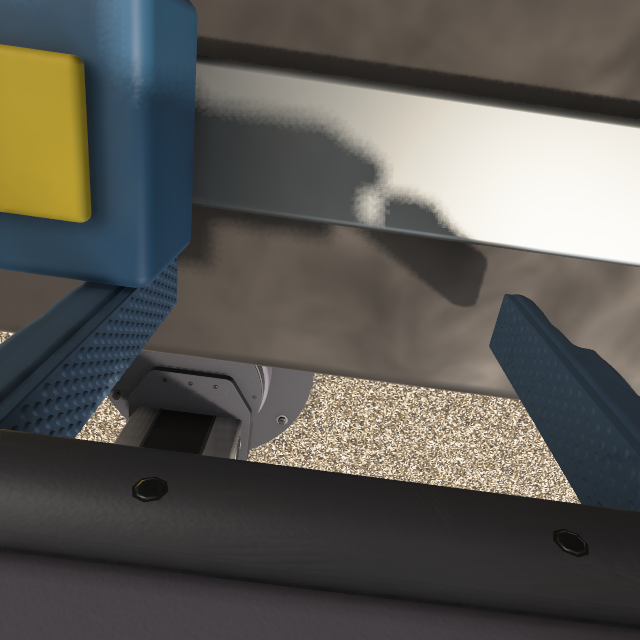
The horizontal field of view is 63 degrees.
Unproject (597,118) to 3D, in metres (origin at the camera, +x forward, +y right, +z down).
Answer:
(0.172, 0.093, -0.067)

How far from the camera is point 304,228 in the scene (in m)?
0.223

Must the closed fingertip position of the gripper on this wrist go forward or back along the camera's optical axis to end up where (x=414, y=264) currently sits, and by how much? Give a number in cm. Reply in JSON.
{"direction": "forward", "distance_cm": 2.0}

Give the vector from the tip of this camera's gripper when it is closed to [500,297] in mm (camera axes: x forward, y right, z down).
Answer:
(25, 74, -1)

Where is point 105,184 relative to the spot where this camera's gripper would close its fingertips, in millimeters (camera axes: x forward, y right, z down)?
(-71, -64, -27)

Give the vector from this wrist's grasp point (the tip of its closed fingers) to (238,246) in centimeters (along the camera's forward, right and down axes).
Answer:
(1.9, -4.3, -2.4)

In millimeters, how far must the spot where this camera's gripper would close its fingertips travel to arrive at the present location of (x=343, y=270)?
26

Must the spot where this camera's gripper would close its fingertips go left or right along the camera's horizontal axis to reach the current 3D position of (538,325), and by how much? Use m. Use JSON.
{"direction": "right", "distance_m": 0.068}

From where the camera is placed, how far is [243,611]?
0.055 m

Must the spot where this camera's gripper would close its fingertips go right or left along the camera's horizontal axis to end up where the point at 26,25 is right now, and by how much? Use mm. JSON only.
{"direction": "left", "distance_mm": 77}

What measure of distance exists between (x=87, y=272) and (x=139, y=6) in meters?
0.070

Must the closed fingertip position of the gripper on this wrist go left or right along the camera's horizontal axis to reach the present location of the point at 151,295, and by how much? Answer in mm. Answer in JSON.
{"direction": "left", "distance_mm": 64}

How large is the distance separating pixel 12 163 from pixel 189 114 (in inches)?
2.23

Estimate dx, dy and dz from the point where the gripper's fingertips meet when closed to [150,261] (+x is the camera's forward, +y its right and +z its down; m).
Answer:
(-0.060, -0.056, -0.008)

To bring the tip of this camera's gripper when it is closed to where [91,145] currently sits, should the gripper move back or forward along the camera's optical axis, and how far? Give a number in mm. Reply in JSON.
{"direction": "back", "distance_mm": 75}

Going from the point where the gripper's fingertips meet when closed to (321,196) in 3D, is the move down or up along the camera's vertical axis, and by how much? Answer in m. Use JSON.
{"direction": "up", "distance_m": 0.036}

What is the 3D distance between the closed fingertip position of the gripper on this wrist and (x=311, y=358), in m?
0.051

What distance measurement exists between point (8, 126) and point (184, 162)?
52 mm

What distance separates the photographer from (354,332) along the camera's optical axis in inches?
9.55

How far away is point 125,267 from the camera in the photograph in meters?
0.146
